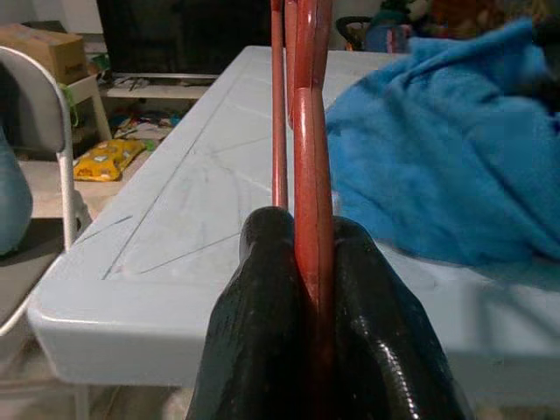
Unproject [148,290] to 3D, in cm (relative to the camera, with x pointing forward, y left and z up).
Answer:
(17.4, 6.6, -4.1)

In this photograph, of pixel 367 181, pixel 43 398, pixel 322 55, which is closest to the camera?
pixel 322 55

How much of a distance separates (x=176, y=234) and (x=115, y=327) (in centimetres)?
6.6

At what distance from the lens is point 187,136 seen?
0.342 m

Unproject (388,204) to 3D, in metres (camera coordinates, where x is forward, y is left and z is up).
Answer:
(0.189, -0.055, 0.002)

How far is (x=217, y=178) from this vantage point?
27.4cm

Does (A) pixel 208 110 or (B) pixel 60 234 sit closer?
(A) pixel 208 110

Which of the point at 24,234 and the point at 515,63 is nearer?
the point at 515,63

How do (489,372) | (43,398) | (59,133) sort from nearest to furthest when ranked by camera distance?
(489,372)
(59,133)
(43,398)

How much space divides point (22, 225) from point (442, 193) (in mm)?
752

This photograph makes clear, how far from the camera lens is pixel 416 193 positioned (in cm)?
17.8

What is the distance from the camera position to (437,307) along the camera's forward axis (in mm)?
166

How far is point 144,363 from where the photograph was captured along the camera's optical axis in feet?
0.548

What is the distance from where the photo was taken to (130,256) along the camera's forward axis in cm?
19.4

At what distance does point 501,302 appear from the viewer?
16.8 cm

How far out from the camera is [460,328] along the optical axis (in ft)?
0.515

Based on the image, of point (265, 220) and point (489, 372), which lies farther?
point (489, 372)

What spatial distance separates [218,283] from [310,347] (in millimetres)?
123

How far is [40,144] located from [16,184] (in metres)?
0.087

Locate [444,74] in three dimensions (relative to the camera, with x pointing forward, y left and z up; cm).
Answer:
(19.6, -8.8, 7.3)

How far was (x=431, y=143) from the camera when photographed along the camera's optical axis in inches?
6.90

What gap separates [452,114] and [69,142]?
726mm
